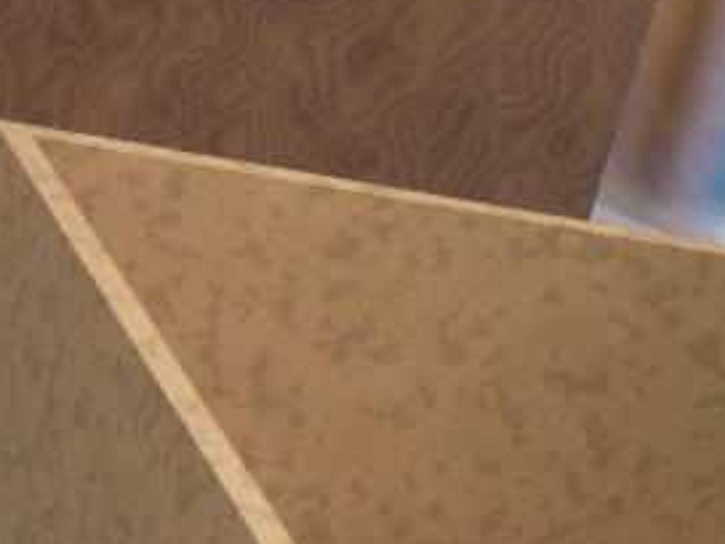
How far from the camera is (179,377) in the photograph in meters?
0.60

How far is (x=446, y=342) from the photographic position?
0.73 meters

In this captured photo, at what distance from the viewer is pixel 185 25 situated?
85.1 centimetres

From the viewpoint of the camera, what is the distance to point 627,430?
74.7 cm

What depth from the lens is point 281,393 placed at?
724 millimetres

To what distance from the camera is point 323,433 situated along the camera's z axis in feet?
2.39

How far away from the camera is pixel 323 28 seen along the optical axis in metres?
0.87

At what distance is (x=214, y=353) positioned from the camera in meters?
0.72
